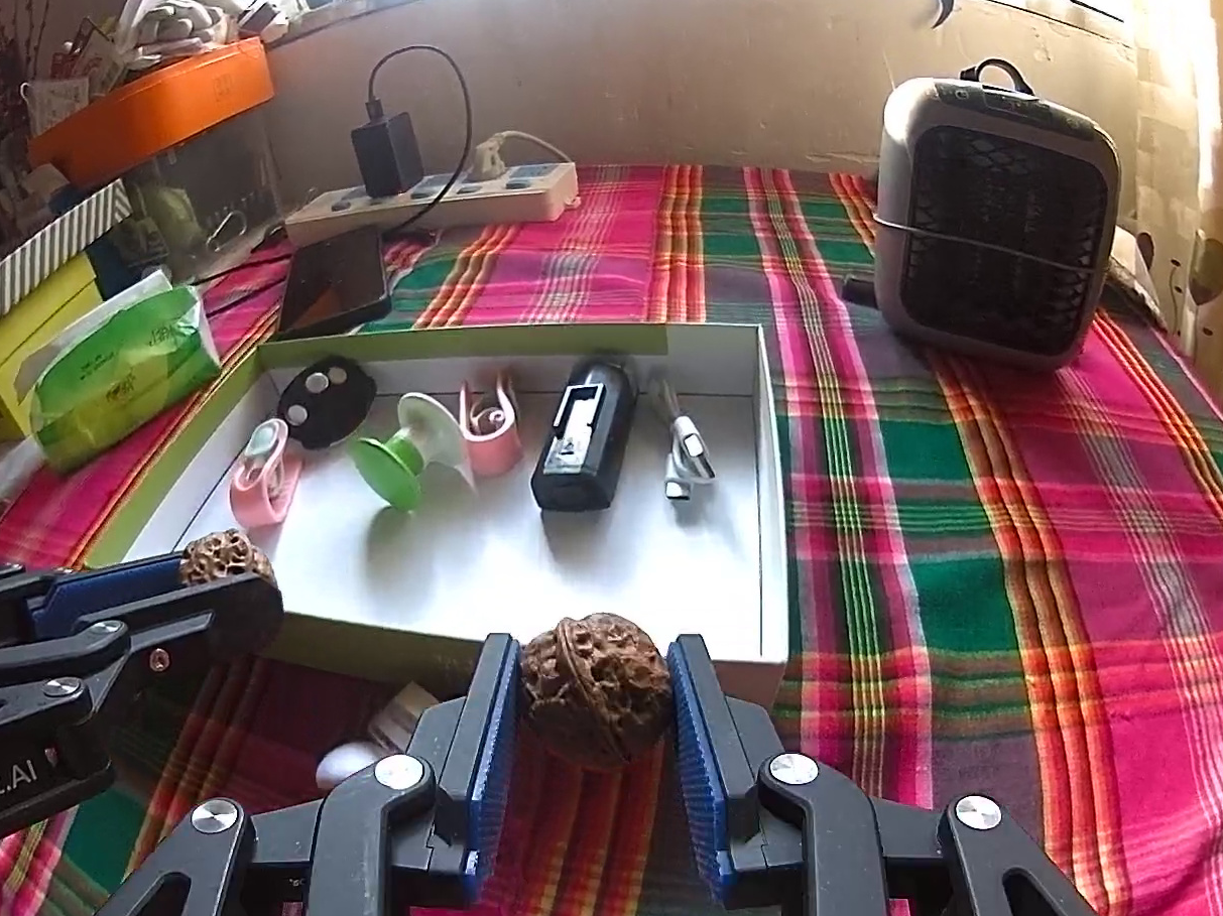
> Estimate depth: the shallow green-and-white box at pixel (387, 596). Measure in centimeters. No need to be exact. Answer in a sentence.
Looking through the camera, the shallow green-and-white box at pixel (387, 596) is about 20 centimeters away.
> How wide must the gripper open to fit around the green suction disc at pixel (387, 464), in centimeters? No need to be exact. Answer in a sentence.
The green suction disc at pixel (387, 464) is roughly 3 centimeters across.
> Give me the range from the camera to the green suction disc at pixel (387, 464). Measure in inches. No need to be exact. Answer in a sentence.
In camera coordinates, the green suction disc at pixel (387, 464) has a depth of 8 inches.
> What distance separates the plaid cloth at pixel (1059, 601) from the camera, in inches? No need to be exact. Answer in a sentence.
The distance from the camera to the plaid cloth at pixel (1059, 601) is 7 inches.
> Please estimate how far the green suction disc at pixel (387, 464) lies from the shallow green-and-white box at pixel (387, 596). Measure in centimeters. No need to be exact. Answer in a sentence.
A string stretched from the green suction disc at pixel (387, 464) to the shallow green-and-white box at pixel (387, 596) would measure 5 centimeters.
